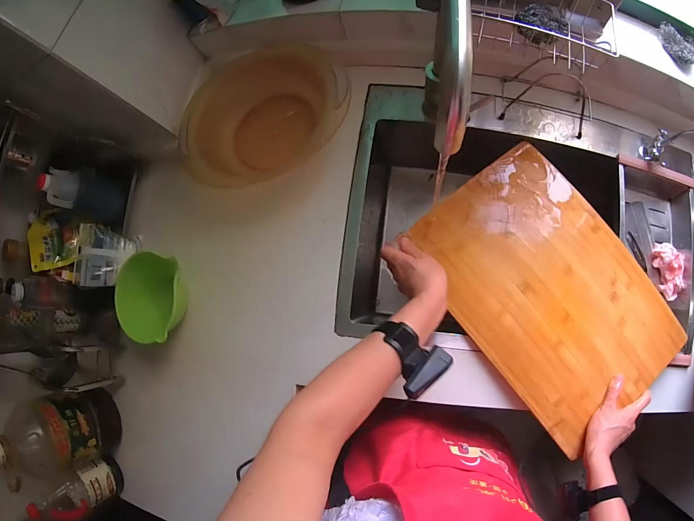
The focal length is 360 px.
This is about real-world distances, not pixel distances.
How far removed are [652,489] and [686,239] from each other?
908 millimetres

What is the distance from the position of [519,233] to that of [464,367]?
0.758 ft

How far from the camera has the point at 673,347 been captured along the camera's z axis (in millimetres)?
411

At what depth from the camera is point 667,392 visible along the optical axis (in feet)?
1.422

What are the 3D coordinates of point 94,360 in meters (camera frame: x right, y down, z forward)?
(-0.502, 0.168, 0.558)

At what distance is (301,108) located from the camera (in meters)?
0.615

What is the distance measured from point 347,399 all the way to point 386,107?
0.485 m

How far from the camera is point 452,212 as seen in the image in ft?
1.866

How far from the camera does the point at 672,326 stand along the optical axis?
0.417 m

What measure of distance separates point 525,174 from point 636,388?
41.0cm

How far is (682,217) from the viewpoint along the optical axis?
49.4cm

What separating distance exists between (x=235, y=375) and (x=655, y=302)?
0.737 metres

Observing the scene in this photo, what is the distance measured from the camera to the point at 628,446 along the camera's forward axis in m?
0.932

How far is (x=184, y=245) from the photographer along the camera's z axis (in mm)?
637

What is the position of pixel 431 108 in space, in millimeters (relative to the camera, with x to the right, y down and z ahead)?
(130, -256, 551)

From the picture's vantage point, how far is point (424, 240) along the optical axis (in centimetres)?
56.9

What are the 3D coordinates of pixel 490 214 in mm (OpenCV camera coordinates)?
(228, -78, 548)
